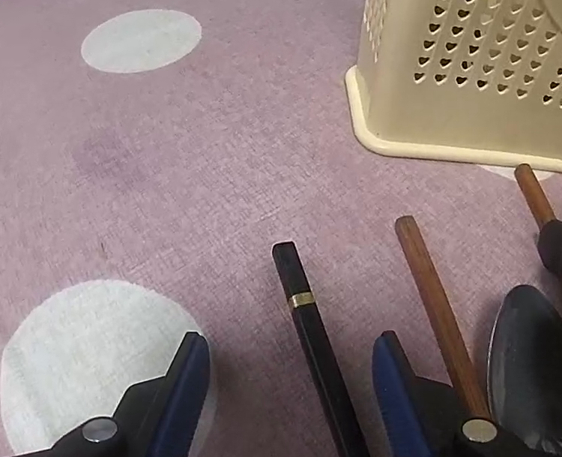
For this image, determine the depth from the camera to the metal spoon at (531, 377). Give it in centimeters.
11.3 cm

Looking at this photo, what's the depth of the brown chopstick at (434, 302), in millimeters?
139 mm

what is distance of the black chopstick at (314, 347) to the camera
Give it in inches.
5.1 in

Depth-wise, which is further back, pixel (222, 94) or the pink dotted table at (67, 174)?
Pixel (222, 94)

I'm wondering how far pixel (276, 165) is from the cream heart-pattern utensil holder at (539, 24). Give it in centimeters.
11.3 cm

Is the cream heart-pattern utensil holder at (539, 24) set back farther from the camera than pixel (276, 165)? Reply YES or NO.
NO

